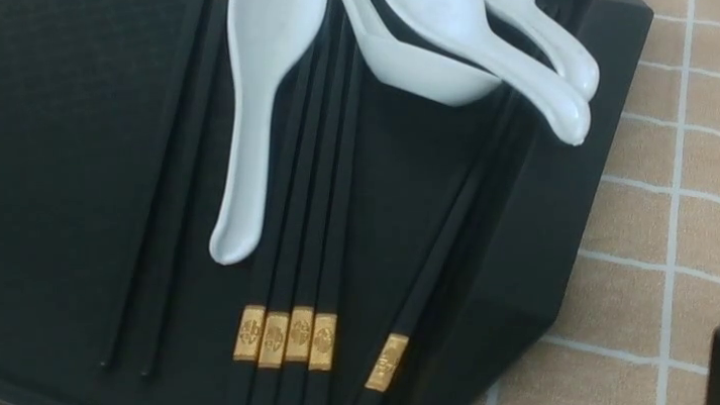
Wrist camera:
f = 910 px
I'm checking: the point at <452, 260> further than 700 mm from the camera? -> no
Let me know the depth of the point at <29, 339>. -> around 298 mm
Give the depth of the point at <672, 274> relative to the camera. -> around 318 mm
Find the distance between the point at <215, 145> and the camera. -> around 354 mm
